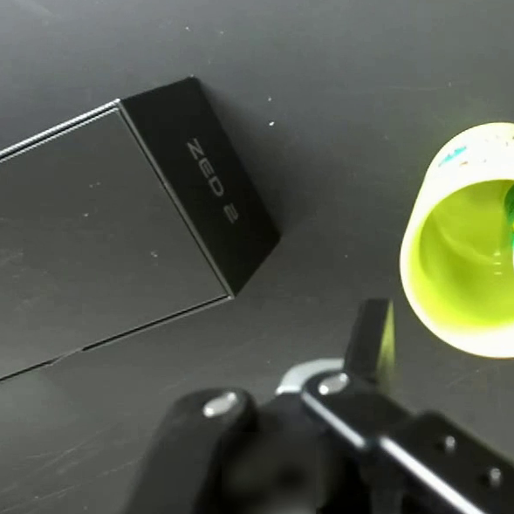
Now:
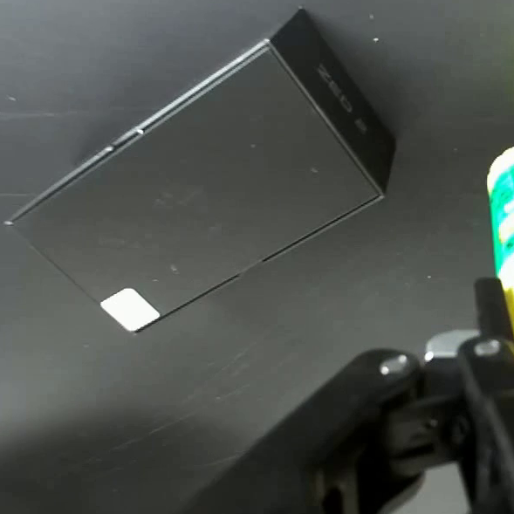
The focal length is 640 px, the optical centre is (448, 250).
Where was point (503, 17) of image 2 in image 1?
[414, 123]
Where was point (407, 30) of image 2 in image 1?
[308, 119]
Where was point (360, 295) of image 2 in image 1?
hidden
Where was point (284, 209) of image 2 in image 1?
[114, 294]
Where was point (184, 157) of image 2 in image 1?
[3, 214]
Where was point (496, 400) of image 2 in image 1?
on the gripper
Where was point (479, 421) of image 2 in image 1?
on the gripper
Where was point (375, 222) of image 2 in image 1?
[247, 323]
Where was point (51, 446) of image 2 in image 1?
out of view
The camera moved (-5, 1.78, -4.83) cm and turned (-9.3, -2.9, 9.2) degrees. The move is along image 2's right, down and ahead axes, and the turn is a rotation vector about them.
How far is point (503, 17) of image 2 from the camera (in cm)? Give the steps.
In image 1: (414, 123)
Lens distortion: small
Without the rotation = (414, 123) rotated by (9.3, 2.9, -9.2) degrees = (416, 16)
Parallax in x = 416 - 503 = -87 px
Pixels from centre = 416 - 448 = -32 px
Depth = (focal length * move right - pixels from centre * move ahead) / parallax = (640 * (-5) - (-32) * (-4.83)) / (-87) = (-3200 - 154.56) / (-87) = -3354.56 / (-87) = 38.6 cm
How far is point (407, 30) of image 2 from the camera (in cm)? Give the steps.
In image 1: (308, 119)
Lens distortion: small
Without the rotation = (308, 119) rotated by (9.3, 2.9, -9.2) degrees = (308, 31)
Parallax in x = 308 - 407 = -99 px
Pixels from centre = 308 - 448 = -140 px
Depth = (focal length * move right - pixels from centre * move ahead) / parallax = (640 * (-5) - (-140) * (-4.83)) / (-99) = (-3200 - 676.2) / (-99) = -3876.2 / (-99) = 39.2 cm
